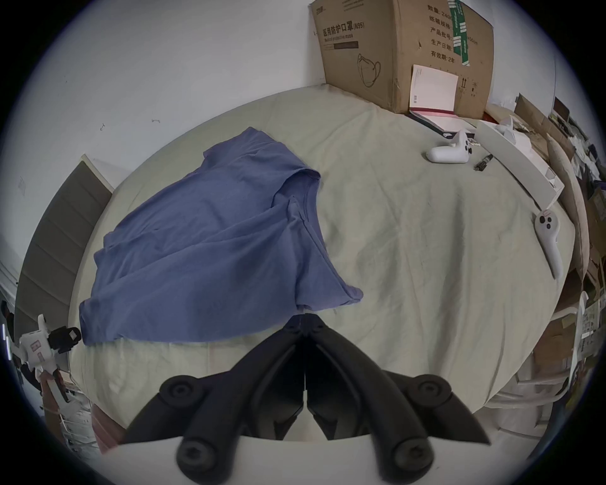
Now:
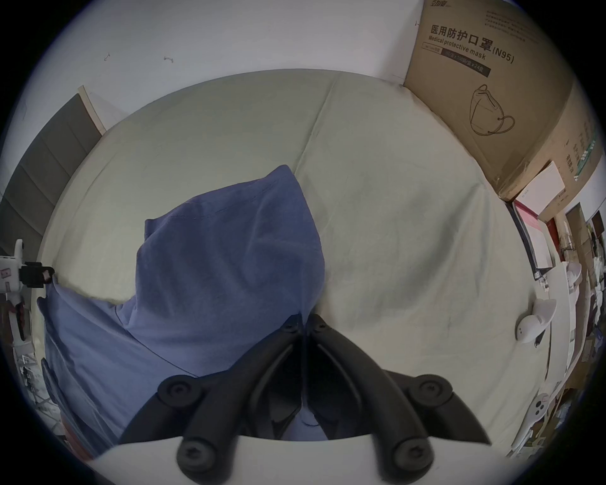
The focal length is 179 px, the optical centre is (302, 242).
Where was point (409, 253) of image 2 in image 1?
[308, 145]
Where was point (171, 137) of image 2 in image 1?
[188, 158]
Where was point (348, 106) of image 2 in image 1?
[281, 112]
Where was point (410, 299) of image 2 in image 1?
[311, 155]
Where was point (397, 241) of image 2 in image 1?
[302, 144]
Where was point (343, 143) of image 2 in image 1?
[277, 127]
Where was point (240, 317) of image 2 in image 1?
[242, 179]
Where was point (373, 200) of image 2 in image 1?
[291, 138]
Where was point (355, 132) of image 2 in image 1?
[284, 121]
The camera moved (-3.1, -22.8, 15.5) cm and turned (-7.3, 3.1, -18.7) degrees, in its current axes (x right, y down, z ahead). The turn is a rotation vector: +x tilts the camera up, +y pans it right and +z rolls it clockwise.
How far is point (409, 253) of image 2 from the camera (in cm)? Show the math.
Same point in image 1: (308, 145)
Lens distortion: too large to triangulate
Estimated depth ~ 14.0 cm
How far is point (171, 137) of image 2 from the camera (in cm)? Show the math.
Same point in image 1: (188, 158)
Lens distortion: too large to triangulate
Estimated depth ~ 23.0 cm
